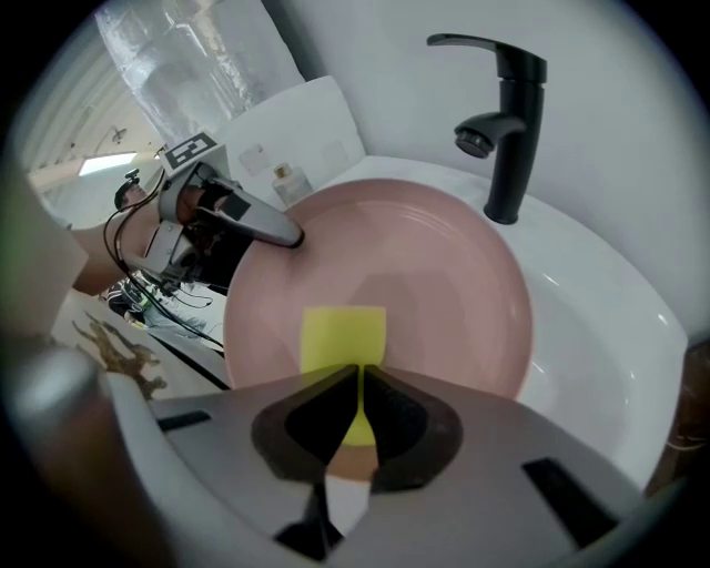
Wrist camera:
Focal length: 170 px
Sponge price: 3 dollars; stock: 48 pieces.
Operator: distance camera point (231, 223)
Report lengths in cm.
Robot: 11.9
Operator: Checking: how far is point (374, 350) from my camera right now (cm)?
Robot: 12.3
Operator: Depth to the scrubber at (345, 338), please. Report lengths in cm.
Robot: 12.5
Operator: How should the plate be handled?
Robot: Hold it firmly by the rim and keep it from knocking against the sink or faucet.
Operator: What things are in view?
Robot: Pink plate, yellow sponge, black faucet, white sink, small bottle, grippers.
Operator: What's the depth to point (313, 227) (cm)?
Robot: 16.5
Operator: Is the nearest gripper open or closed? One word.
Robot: Closed
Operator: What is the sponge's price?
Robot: The sponge's price is 3 dollars.
